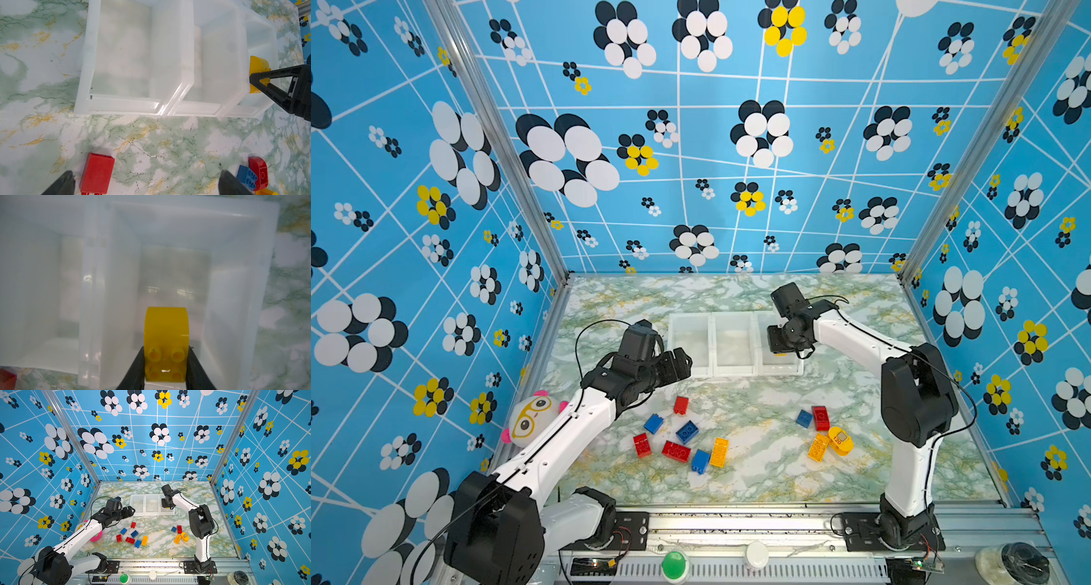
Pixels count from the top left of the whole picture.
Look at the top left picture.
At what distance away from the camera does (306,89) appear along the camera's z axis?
227 millimetres

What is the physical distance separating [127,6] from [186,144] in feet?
0.779

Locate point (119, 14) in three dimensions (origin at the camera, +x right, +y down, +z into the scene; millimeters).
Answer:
(-55, -119, 240)

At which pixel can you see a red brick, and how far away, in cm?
(97,175), 20.2 cm

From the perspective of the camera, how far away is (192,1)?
0.217 m

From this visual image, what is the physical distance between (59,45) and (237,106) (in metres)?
0.301

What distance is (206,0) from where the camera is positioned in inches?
10.06

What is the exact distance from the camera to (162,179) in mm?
269

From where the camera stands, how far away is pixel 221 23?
298 mm

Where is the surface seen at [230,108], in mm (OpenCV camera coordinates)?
(127, 15, 291)

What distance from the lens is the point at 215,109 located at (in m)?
0.289

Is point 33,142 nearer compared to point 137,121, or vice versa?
point 33,142

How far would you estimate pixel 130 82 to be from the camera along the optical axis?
24.4 centimetres

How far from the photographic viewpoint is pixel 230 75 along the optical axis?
0.281 m

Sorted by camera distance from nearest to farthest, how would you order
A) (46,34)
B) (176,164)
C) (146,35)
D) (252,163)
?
(46,34), (146,35), (176,164), (252,163)

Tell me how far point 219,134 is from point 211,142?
2.8 centimetres

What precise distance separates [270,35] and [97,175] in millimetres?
392

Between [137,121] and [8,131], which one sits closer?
[8,131]
